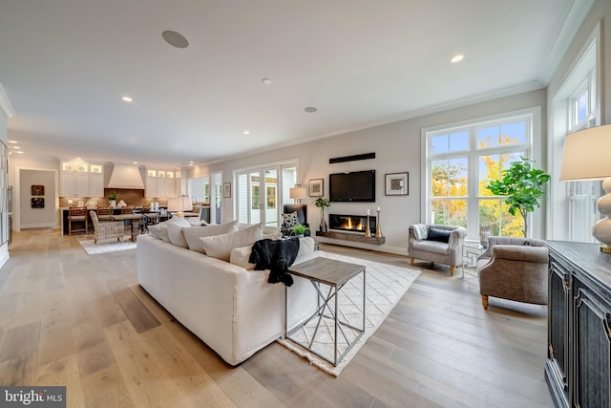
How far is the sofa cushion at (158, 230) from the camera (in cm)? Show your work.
Endpoints: (148, 232), (167, 232)
Physical size ≈ 22.6 cm
Size in pixels = 167 - 148 = 19 px
Focal length ≈ 220 px
Distance from the camera = focal length * physical size / size in pixels = 220 * 22.6 / 19 = 261.7 cm
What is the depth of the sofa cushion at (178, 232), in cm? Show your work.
Endpoints: (178, 217), (178, 246)
Physical size ≈ 30.5 cm
Size in pixels = 246 - 217 = 29 px
Distance from the camera = focal length * physical size / size in pixels = 220 * 30.5 / 29 = 231.4 cm
